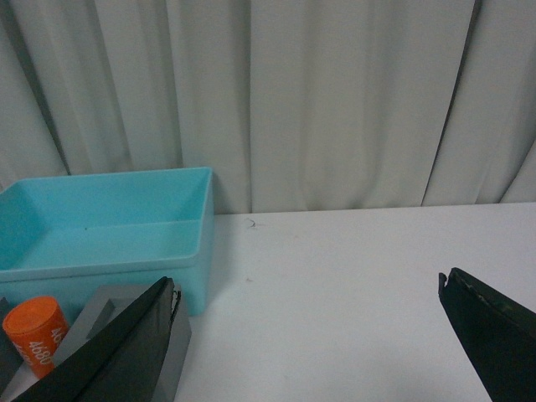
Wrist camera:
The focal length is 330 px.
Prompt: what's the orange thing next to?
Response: it's next to a grey block-like object, in front of the light blue bin.

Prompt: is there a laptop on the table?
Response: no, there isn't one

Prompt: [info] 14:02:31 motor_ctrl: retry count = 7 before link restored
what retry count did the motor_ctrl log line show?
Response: the retry count was 7.

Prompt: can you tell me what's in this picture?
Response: a light blue plastic bin, an orange cylinder with white lettering and some grey objects sit on a white table in front of pale curtains, with dark gripper fingers at the edges.

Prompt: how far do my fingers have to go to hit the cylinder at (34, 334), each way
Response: Left by 23.0 cm, down by 19.4 cm, forward by 13.3 cm.

